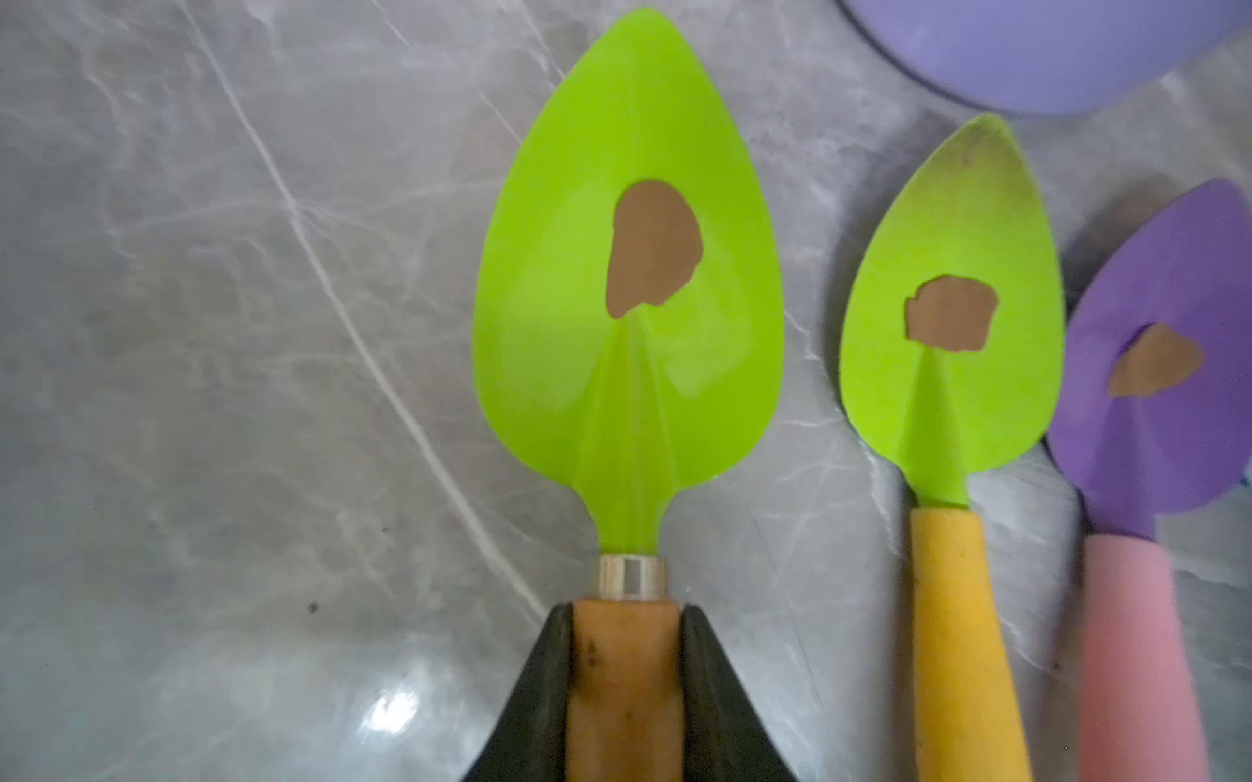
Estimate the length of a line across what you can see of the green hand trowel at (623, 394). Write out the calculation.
Actual size ~ 7.0 cm
Edges: (478, 394), (778, 394)
Size in pixels = 778 - 478 = 300 px
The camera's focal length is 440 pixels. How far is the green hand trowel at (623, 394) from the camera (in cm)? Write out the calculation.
Distance from the camera = focal length * actual size / size in pixels = 440 * 7.0 / 300 = 10.3 cm
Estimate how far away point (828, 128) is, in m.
0.150
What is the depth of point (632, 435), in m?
0.096
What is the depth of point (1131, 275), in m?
0.142
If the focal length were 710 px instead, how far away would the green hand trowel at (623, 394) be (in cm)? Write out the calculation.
Distance from the camera = focal length * actual size / size in pixels = 710 * 7.0 / 300 = 16.6 cm
